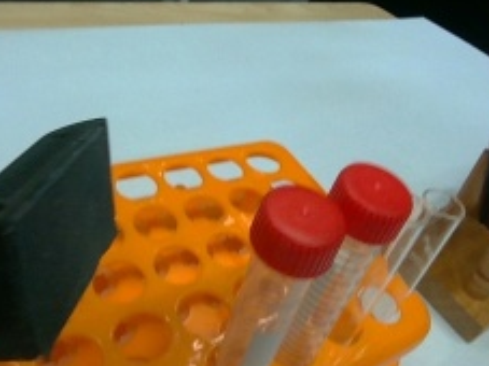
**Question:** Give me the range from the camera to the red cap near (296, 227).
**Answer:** It's roughly 10.4 centimetres from the lens.

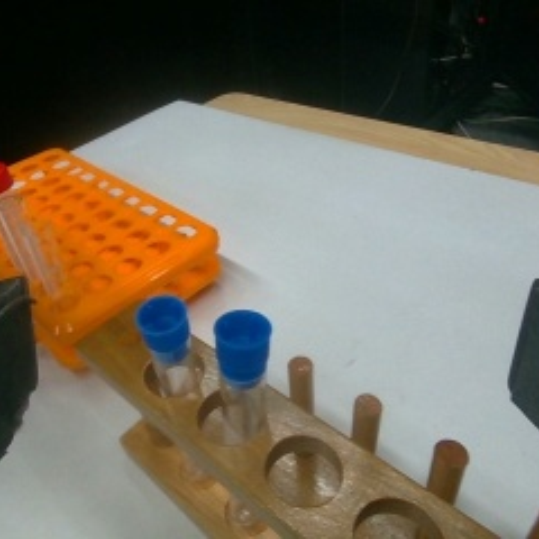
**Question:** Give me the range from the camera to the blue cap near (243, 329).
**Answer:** It's roughly 14.1 centimetres from the lens.

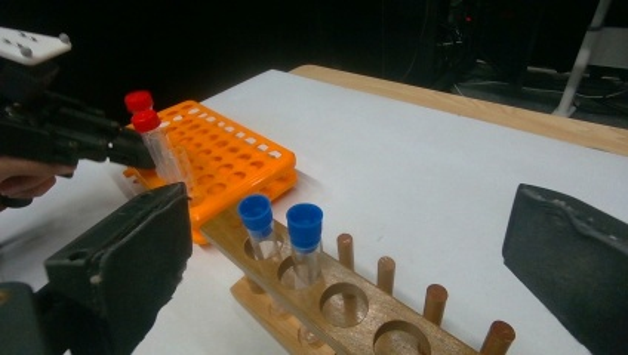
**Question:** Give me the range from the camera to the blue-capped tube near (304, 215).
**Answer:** It's roughly 14.7 centimetres from the lens.

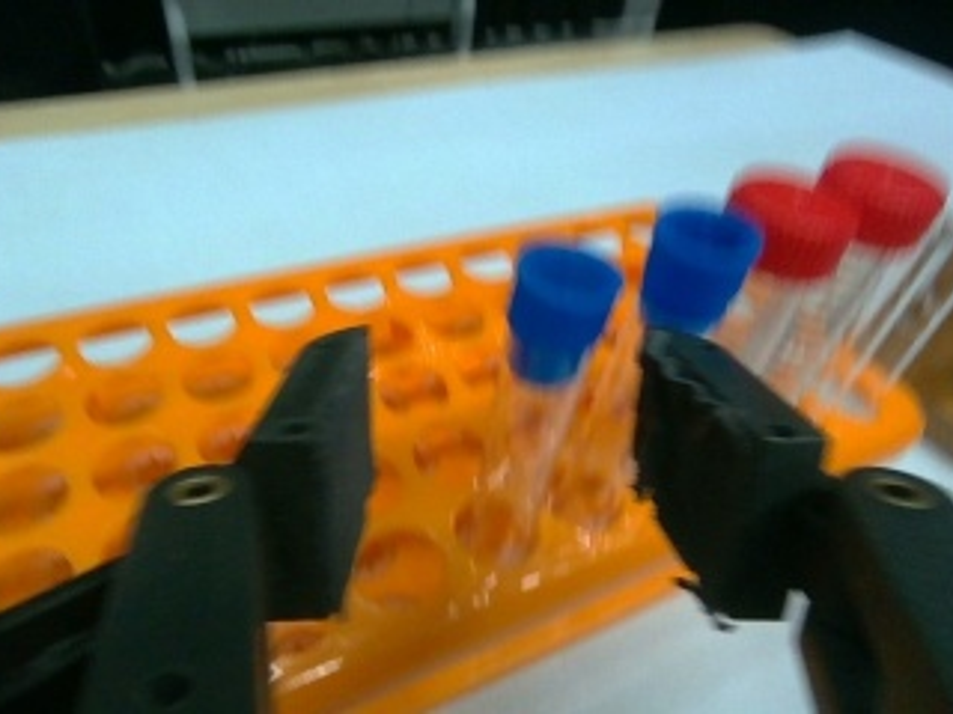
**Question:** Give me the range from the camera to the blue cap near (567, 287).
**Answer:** It's roughly 9.4 centimetres from the lens.

